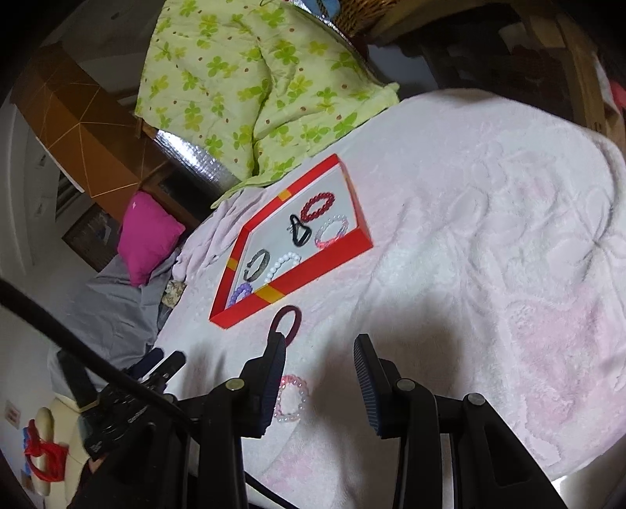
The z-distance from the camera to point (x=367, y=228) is 27 centimetres.
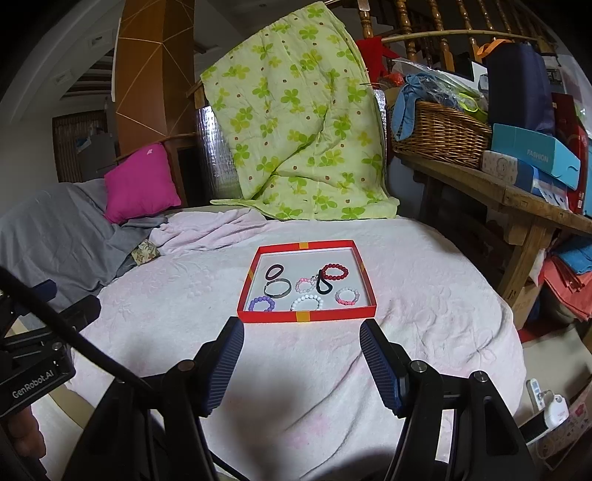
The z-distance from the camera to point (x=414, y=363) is 7 centimetres.
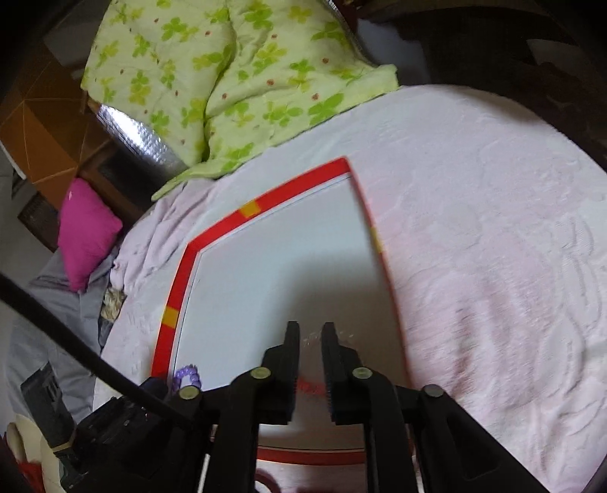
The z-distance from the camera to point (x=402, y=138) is 26 centimetres.
